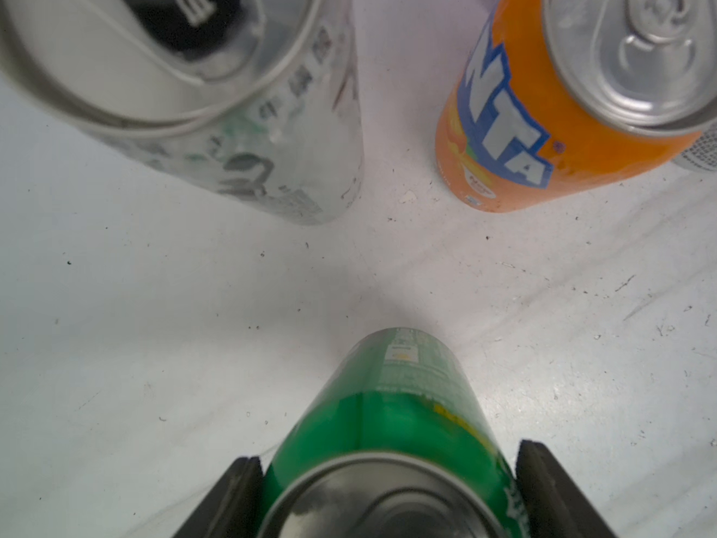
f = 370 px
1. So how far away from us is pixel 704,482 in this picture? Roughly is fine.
The depth is 0.20 metres.
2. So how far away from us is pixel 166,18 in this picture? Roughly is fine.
The depth is 0.05 metres.
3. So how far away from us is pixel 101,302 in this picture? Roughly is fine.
The depth is 0.20 metres.
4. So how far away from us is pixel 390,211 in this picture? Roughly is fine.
The depth is 0.19 metres.
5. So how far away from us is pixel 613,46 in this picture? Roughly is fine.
The depth is 0.08 metres.
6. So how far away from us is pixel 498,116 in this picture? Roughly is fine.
The depth is 0.10 metres.
